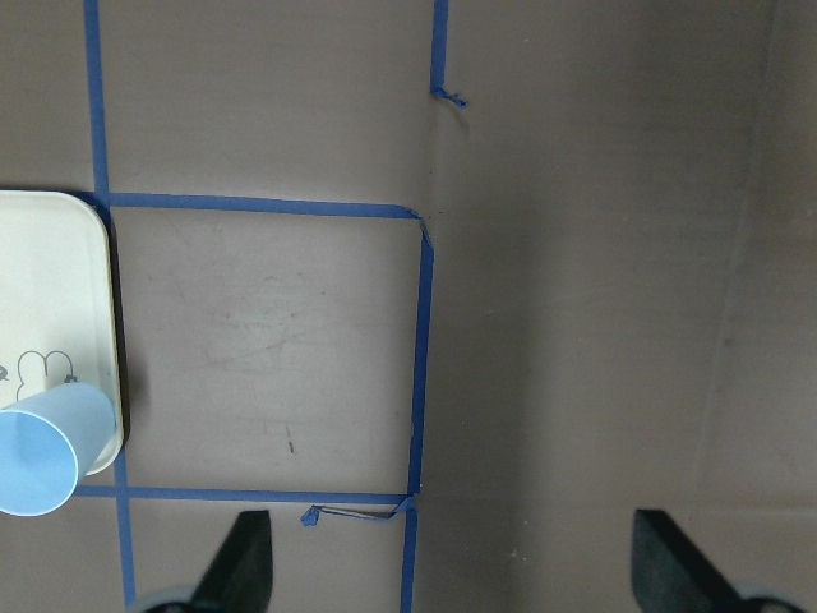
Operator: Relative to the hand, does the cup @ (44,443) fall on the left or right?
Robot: left
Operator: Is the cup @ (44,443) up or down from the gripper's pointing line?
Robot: down
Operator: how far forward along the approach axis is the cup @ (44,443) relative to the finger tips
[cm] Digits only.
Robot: 28.3
